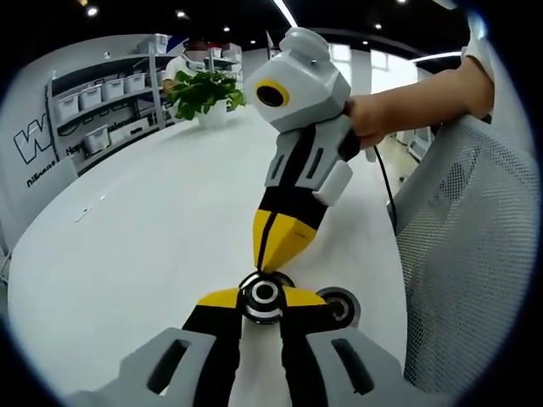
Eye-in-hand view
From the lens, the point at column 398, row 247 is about 18.3 cm away.
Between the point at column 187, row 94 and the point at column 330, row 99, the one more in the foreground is the point at column 330, row 99.
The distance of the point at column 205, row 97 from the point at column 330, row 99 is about 71.5 cm.
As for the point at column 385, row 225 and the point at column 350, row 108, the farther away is the point at column 385, row 225.
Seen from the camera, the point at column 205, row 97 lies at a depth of 62.1 cm.
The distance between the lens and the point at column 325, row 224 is 20.8 cm.
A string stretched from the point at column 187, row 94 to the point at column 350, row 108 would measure 73.2 cm.
